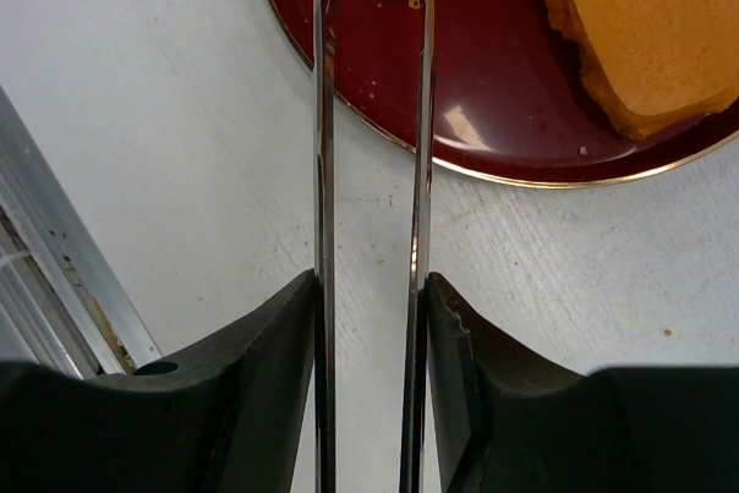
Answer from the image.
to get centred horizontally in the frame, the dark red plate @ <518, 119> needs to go left.
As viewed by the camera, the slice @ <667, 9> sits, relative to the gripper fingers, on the right.
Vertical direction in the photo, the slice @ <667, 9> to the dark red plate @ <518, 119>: down.
